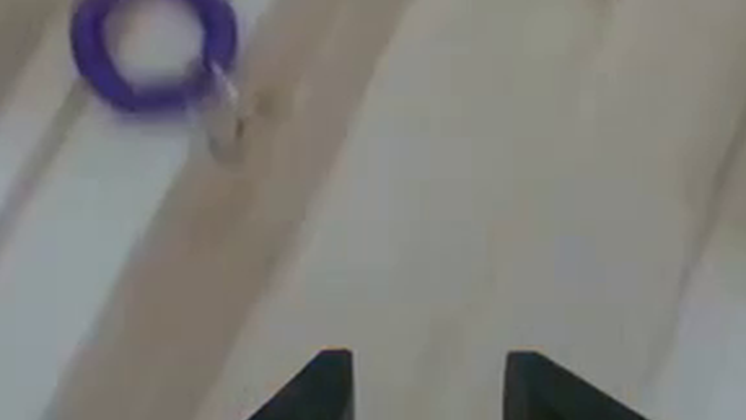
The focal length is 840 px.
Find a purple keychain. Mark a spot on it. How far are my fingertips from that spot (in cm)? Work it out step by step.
Where the fingertips would meet: pixel (433, 381), depth ~ 10.9 cm
Purple keychain: pixel (182, 97), depth ~ 23.5 cm
Forward = object depth - fingertip depth = 23.5 - 10.9 = 12.6 cm
Right of the fingertips ~ -5.8 cm
Down from the fingertips ~ -5.8 cm
Total distance = sqrt(forward**2 + right**2 + down**2) = sqrt(12.6**2 + (-5.8)**2 + (-5.8)**2) = 15.0 cm
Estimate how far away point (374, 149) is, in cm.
22.2
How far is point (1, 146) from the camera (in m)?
0.24
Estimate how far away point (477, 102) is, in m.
0.22
